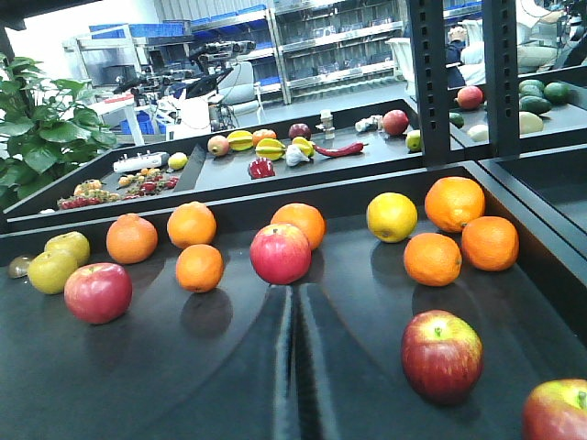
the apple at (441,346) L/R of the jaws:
right
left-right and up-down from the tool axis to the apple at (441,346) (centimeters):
right by 13.6, then down by 19.3
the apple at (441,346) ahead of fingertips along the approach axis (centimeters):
23.4
